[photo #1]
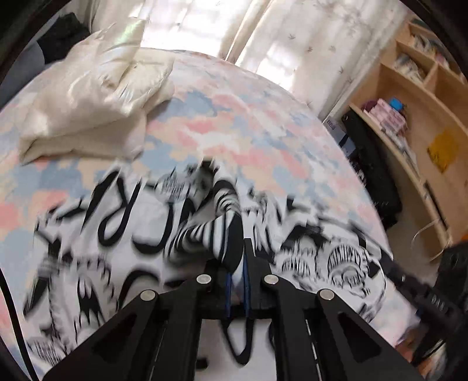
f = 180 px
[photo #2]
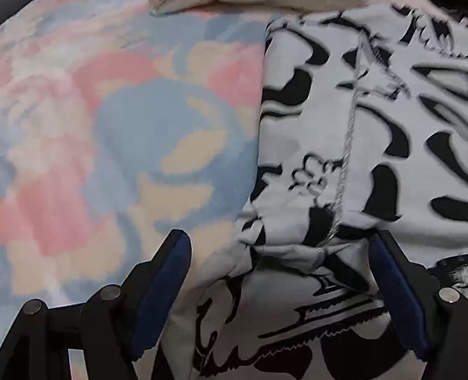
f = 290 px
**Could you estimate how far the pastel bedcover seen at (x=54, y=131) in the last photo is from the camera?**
19.6 cm

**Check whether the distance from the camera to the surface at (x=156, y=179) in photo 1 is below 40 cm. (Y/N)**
Y

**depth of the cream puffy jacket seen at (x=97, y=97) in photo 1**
15.8 cm

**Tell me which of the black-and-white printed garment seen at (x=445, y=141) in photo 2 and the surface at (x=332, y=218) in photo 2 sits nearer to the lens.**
The surface at (x=332, y=218) in photo 2

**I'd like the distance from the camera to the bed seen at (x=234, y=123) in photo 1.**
47.0 cm

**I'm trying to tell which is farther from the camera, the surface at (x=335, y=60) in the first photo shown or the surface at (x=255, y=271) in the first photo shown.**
The surface at (x=335, y=60) in the first photo shown

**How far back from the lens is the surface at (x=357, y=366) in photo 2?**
10.8 cm

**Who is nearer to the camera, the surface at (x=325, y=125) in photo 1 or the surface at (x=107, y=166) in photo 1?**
The surface at (x=107, y=166) in photo 1

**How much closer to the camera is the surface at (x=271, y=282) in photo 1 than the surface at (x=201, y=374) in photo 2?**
4.1 cm

